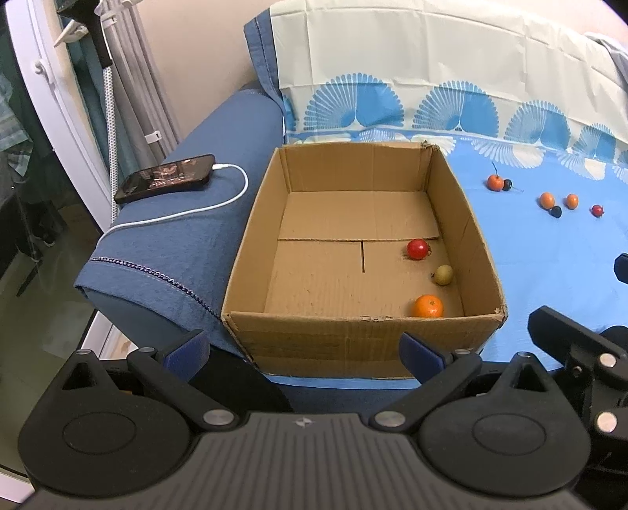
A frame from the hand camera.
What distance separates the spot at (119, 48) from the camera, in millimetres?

499 millimetres

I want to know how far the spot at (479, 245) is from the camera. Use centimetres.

29.6 centimetres

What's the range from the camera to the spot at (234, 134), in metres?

0.518 metres

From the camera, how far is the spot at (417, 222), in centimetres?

46.3 centimetres

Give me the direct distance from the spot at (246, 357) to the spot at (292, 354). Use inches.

2.5 inches

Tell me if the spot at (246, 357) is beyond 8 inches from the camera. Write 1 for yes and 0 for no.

1

